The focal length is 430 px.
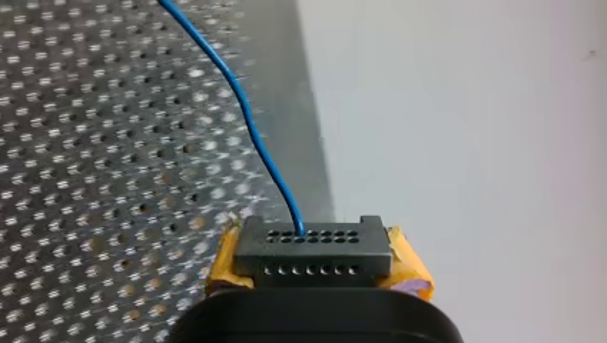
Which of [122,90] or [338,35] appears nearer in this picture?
[122,90]

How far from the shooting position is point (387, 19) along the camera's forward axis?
373 millimetres

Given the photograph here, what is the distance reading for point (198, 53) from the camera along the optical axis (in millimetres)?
348

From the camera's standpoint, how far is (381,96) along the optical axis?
0.370 m

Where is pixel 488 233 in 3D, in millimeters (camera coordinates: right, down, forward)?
(163, 44, 383)

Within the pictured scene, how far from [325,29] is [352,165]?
11.7 cm

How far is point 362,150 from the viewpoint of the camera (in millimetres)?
367

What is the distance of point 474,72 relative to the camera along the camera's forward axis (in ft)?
1.258

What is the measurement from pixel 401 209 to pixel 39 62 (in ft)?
1.023

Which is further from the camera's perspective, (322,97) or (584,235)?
(584,235)

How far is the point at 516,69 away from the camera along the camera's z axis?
1.276 ft

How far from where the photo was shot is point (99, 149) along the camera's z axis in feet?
1.095

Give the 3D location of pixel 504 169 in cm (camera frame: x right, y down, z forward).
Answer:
(17.7, -1.3, 38.4)

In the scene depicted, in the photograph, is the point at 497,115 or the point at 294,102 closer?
the point at 294,102

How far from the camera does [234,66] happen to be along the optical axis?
35.2 centimetres

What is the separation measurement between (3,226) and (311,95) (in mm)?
256

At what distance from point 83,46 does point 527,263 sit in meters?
0.414

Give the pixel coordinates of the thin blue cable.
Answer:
(265, 156)
